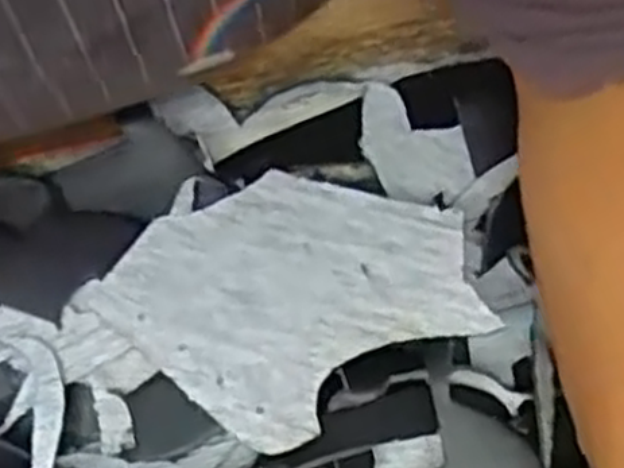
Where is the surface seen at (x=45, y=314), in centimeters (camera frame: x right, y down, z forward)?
(-9.7, 3.0, 39.5)

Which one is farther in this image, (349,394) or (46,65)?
(349,394)

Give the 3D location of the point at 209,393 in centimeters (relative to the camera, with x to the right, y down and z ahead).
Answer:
(-3.5, 5.5, 36.4)

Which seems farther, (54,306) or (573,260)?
(54,306)

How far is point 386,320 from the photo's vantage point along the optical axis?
358mm

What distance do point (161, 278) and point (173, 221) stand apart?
0.02 meters

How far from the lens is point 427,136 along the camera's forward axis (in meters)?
0.41

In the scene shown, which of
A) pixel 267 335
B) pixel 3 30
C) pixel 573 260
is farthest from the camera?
pixel 267 335

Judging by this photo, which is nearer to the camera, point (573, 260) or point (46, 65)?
point (46, 65)

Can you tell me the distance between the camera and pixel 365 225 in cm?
37.5

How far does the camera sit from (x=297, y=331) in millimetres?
365

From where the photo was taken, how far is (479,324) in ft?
1.15

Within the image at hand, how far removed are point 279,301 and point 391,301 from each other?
4.1 cm

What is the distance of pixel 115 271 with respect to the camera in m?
0.39

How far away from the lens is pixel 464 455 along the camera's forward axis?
343 mm

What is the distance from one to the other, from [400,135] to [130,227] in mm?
109

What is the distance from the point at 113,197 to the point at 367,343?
11.5 cm

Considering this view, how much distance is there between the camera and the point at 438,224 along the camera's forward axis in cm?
37.0

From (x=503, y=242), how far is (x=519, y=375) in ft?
0.17

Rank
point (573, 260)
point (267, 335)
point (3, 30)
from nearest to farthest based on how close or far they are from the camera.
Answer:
point (3, 30) < point (573, 260) < point (267, 335)

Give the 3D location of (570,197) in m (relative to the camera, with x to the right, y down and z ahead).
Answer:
(0.084, -0.012, 0.331)

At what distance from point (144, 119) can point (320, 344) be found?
110 millimetres

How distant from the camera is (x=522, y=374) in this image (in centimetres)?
37.6
